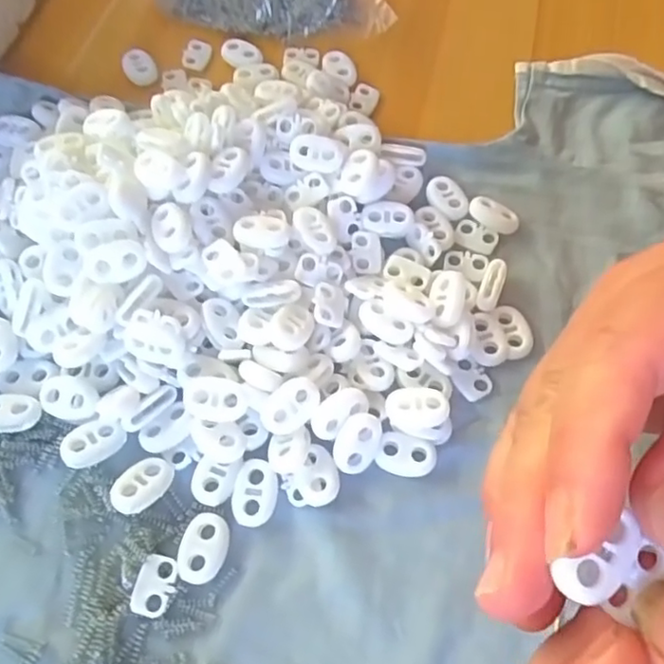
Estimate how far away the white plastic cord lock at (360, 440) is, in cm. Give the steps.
Edges: (357, 413), (357, 473)
Real size ≈ 2.1 cm
Size in pixels = 473 - 413 = 60 px
Focal length ≈ 610 px
Depth = focal length × real size / size in pixels = 610 × 2.1 / 60 = 21.4 cm
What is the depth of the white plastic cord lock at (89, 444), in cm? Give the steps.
Edges: (62, 460), (121, 426)
Real size ≈ 2.4 cm
Size in pixels = √((121 - 62)² + (460 - 426)²) = 68 px
Depth = focal length × real size / size in pixels = 610 × 2.4 / 68 = 21.5 cm
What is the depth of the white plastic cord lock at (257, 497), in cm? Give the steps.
Edges: (263, 460), (247, 527)
Real size ≈ 2.4 cm
Size in pixels = √((263 - 247)² + (527 - 460)²) = 69 px
Depth = focal length × real size / size in pixels = 610 × 2.4 / 69 = 21.2 cm
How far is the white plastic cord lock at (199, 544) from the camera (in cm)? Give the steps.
Edges: (214, 513), (191, 584)
Real size ≈ 2.5 cm
Size in pixels = √((214 - 191)² + (584 - 513)²) = 75 px
Depth = focal length × real size / size in pixels = 610 × 2.5 / 75 = 20.3 cm
